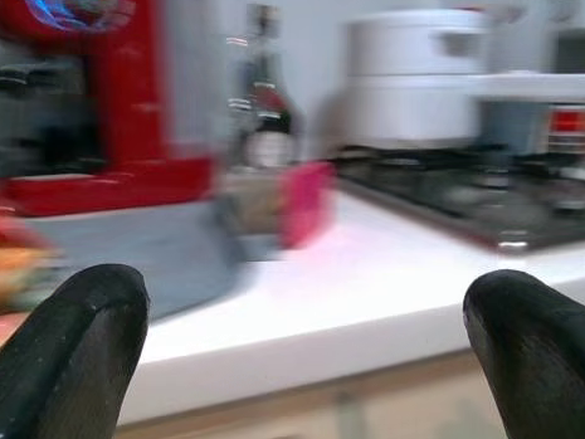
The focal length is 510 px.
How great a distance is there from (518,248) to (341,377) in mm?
199

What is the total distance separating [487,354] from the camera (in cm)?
9.5

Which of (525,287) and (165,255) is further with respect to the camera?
(165,255)

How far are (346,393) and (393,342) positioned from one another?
0.048 metres

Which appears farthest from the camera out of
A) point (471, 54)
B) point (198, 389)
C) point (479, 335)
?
point (471, 54)

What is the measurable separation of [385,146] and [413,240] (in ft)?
0.908

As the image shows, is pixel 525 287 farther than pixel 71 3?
No

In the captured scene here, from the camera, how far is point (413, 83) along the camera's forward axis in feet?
2.224

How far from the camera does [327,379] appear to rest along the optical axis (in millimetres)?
311

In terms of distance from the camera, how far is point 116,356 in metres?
0.083

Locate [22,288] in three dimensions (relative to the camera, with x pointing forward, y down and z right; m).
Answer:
(0.238, 0.033, -0.130)

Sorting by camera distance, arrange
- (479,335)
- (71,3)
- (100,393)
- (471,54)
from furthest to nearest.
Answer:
(471,54), (71,3), (479,335), (100,393)

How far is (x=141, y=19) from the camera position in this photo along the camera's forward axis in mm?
537

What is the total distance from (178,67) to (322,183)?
23.1cm

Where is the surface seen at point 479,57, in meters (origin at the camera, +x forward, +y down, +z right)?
(0.697, -0.216, 0.249)

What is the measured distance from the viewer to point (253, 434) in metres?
0.313

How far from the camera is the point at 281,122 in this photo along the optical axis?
0.744 meters

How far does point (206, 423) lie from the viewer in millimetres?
296

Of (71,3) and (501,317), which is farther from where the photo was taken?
(71,3)

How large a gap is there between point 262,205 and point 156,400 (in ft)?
0.628

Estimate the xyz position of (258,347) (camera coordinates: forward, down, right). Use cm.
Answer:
(28.4, 7.2, -1.9)

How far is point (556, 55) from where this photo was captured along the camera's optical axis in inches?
39.40

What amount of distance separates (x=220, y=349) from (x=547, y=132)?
2.318 feet
